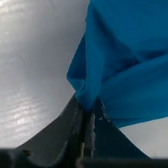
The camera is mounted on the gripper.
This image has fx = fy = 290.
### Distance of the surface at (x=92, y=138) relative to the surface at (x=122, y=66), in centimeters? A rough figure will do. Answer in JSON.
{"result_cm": 11}

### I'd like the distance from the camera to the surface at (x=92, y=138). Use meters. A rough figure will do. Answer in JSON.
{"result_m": 0.09}

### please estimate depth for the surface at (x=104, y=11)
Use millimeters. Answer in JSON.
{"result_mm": 180}

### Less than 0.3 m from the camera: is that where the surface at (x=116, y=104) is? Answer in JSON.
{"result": true}

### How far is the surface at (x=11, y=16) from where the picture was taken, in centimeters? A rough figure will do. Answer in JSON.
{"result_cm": 18}

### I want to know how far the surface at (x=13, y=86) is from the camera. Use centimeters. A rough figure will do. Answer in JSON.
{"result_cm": 20}

